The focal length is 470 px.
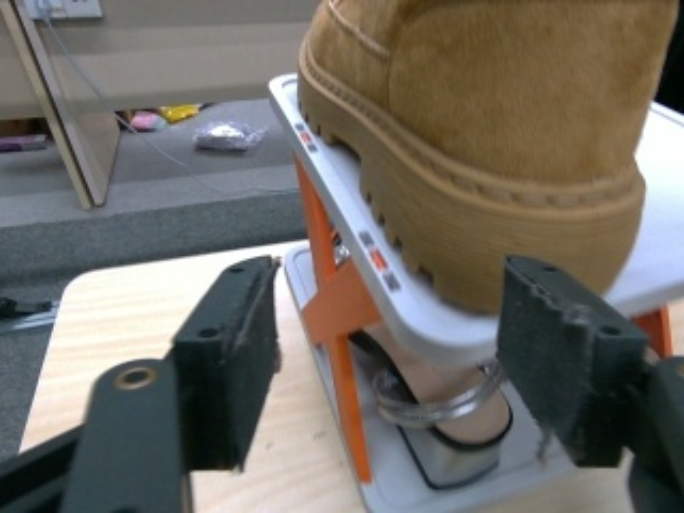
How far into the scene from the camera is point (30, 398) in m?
1.038

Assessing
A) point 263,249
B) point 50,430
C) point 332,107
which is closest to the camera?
point 332,107

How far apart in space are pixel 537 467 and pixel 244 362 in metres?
0.274

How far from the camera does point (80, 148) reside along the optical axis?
149.3 centimetres

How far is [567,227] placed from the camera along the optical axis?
0.139 metres

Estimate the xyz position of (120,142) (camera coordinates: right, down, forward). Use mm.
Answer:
(-940, -487, 1983)

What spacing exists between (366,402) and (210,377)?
0.858 ft

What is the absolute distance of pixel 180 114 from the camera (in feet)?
7.124

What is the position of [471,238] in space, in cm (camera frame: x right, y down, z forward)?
(4.2, -0.6, 14.8)

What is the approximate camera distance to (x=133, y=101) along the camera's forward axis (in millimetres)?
1447

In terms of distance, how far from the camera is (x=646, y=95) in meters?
0.134

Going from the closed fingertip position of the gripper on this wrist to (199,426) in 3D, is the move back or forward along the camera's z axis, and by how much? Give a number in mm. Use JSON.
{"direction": "back", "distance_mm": 40}

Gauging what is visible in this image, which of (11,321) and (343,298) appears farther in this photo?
(11,321)

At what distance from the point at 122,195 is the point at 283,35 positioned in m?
0.799

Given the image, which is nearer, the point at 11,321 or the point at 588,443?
the point at 588,443

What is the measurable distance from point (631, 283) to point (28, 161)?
217.8 centimetres

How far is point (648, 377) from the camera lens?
0.222ft

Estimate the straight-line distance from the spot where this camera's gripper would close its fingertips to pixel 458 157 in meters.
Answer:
0.057

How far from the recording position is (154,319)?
0.385 meters

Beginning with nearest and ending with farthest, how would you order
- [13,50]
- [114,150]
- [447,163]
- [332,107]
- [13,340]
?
[447,163] → [332,107] → [13,340] → [13,50] → [114,150]

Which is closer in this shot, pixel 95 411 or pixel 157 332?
pixel 95 411

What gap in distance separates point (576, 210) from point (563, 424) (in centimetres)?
8.1

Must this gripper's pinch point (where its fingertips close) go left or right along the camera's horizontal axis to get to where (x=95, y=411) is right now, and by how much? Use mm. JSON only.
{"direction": "left", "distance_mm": 44}

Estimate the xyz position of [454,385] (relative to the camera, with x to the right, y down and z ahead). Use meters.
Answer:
(0.066, 0.076, 0.272)

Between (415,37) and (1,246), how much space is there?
1.680 m

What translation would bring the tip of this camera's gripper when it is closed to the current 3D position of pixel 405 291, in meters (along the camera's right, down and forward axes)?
(0.011, 0.005, 0.057)

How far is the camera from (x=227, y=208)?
1619 millimetres
